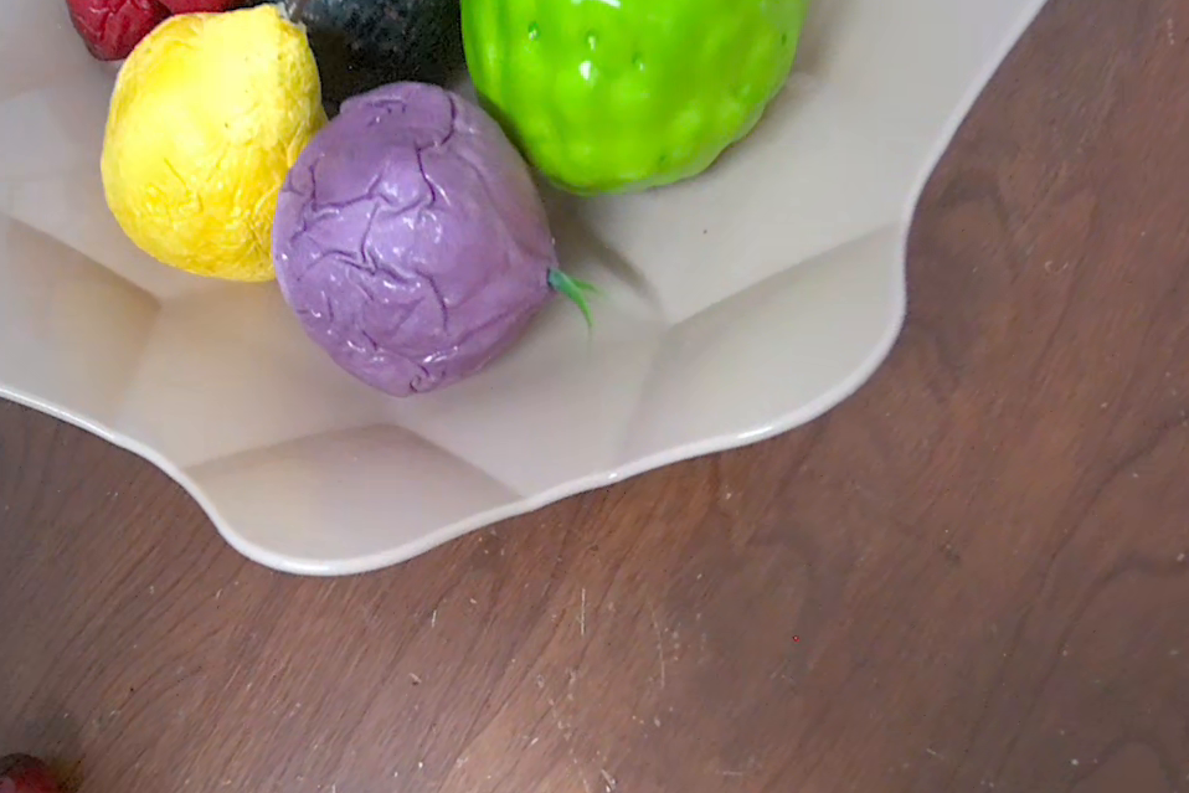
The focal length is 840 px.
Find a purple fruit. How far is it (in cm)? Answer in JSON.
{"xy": [417, 273], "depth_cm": 16.2}
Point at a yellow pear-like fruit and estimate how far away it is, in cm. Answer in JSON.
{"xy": [219, 87], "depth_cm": 17.5}
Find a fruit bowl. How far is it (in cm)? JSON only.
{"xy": [740, 268], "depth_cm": 18.3}
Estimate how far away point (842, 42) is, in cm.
18.4
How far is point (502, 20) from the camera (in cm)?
16.7
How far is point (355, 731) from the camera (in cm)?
21.0
